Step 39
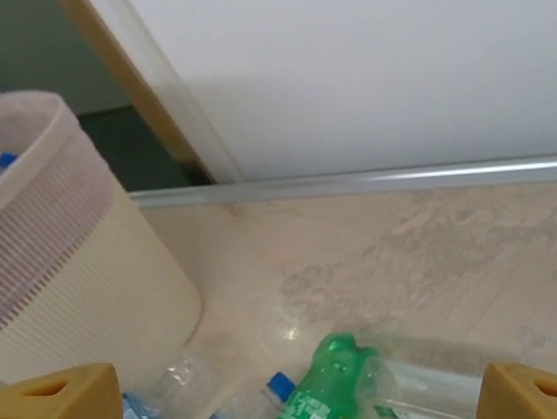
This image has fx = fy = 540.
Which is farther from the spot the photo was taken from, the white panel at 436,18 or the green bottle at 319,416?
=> the white panel
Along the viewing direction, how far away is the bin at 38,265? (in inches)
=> 19.3 inches
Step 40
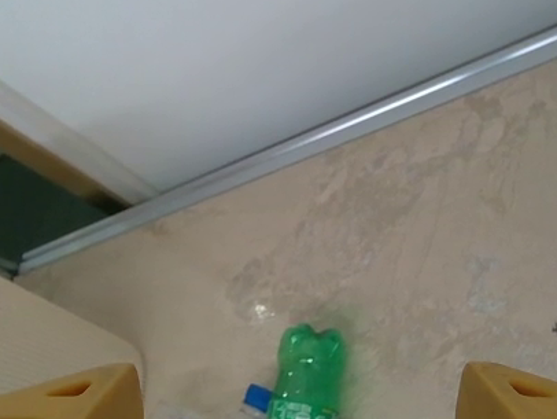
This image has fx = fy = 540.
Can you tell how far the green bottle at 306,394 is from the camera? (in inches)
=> 17.8 inches
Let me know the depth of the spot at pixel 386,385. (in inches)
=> 18.6 inches
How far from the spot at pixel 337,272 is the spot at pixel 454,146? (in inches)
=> 7.0 inches
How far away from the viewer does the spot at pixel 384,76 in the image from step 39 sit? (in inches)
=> 26.4 inches
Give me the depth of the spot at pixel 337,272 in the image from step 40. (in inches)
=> 21.9 inches
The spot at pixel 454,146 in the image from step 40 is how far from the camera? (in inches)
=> 21.6 inches
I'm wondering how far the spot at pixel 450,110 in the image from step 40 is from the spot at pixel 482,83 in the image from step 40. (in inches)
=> 1.8 inches
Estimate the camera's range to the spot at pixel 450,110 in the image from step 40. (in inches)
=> 22.5 inches
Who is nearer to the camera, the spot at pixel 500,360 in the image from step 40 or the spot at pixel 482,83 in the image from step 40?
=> the spot at pixel 500,360 in the image from step 40
